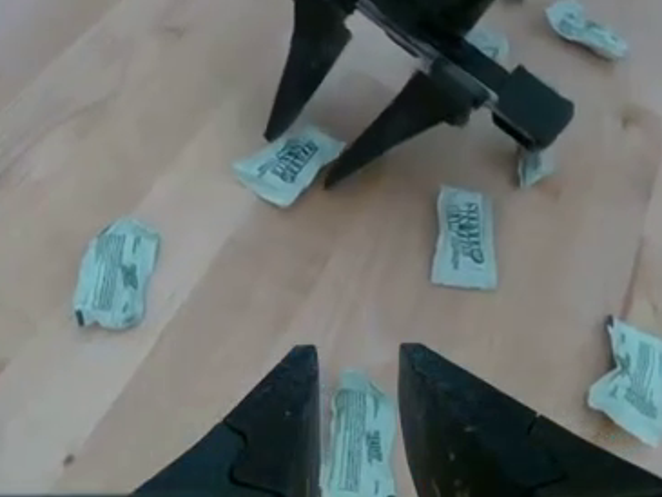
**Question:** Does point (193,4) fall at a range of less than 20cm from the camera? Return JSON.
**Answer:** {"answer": false}

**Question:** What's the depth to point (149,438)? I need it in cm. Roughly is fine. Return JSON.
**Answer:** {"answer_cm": 23}

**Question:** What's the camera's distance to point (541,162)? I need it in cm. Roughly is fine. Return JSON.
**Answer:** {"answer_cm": 33}

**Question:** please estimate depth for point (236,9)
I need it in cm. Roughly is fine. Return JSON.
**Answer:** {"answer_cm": 36}

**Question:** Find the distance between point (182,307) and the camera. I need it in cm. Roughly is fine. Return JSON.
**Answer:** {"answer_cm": 26}

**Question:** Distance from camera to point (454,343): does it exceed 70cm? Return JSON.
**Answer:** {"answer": false}

